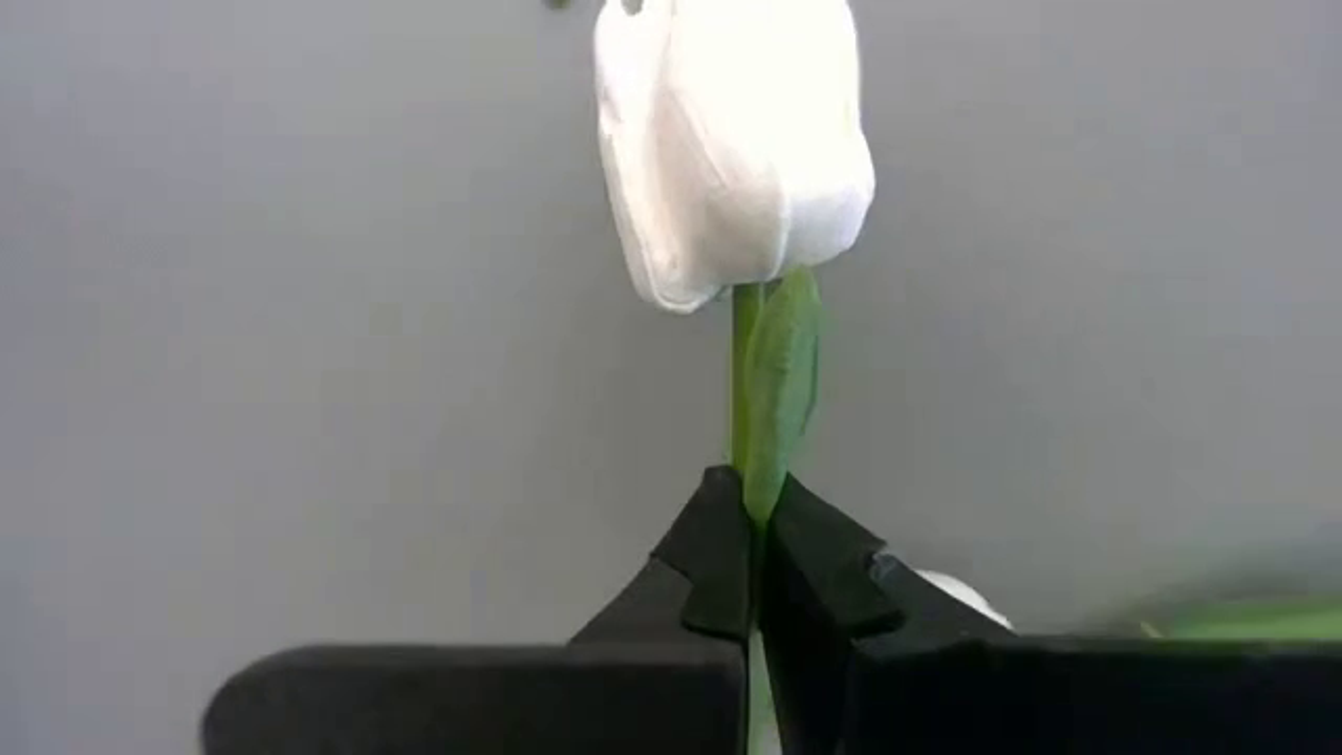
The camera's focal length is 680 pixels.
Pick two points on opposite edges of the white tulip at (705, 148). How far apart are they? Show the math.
Real span ≈ 3.2 cm
Endpoints: (605, 161), (860, 128)
Apparent span = √((860 − 605)² + (161 − 128)²) = 257 px
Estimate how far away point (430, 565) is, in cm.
15.5
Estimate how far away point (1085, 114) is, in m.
0.127
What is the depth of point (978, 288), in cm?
13.7
